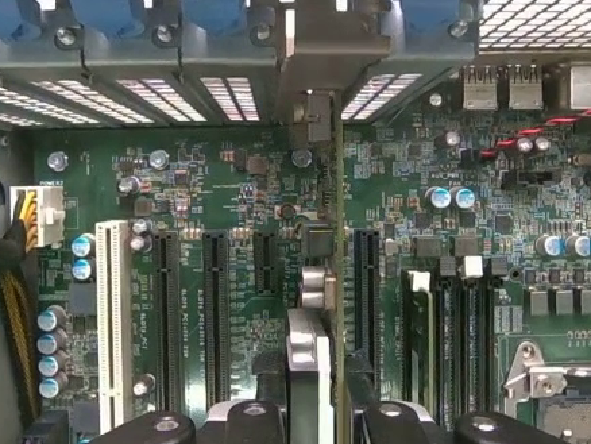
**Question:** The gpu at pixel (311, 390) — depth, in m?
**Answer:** 0.132 metres

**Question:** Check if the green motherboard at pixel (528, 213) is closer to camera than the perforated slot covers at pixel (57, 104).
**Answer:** No

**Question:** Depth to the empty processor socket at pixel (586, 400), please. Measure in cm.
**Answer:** 22.4 centimetres

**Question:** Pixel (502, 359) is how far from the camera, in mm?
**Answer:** 225 millimetres

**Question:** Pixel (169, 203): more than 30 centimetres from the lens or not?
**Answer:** No

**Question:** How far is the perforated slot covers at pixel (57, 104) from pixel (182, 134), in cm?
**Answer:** 6.6 centimetres

